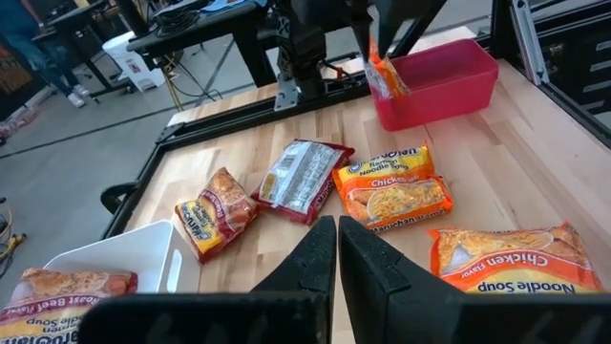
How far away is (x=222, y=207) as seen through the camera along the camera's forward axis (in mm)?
459

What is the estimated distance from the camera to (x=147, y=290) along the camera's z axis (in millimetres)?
420

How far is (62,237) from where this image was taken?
2.138m

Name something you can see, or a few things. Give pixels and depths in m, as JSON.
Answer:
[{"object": "orange packet", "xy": [385, 76], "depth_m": 0.446}]

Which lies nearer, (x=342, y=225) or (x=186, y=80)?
(x=342, y=225)

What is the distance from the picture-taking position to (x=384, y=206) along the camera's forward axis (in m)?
0.369

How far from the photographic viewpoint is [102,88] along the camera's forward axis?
14.023 ft

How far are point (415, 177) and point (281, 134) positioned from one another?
29.7 cm

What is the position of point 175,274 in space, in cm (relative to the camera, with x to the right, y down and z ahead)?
(-15.5, 11.6, 35.9)

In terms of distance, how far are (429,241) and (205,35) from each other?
89.6cm

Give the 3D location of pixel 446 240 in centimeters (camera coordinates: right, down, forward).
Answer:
(14.5, 6.9, 32.3)

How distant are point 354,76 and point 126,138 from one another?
305.1 cm

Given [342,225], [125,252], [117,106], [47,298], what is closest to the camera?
[342,225]

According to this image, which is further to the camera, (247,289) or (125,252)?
(125,252)

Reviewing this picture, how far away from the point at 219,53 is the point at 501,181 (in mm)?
4002

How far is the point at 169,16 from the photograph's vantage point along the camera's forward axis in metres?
0.981

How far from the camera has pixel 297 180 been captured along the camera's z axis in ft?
1.477

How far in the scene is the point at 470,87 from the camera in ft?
1.488
